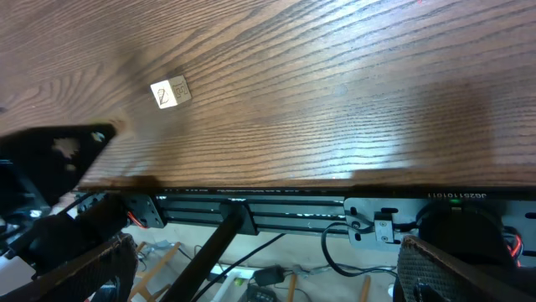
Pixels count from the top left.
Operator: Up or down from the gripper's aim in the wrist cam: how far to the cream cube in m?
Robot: Up 0.004 metres.
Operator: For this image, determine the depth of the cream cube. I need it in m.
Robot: About 0.316 metres.
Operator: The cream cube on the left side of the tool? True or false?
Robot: True.
